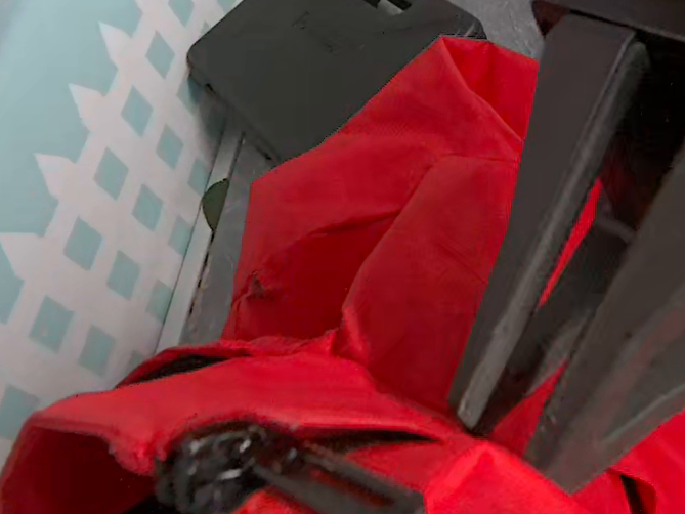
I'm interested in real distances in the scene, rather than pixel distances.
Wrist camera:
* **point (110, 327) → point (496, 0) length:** 17.1 in
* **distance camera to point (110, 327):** 22.3 in
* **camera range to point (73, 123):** 20.8 in
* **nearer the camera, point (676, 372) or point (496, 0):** point (676, 372)
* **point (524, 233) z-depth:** 5.1 in
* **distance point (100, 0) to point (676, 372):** 21.2 in
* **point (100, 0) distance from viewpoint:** 21.6 in
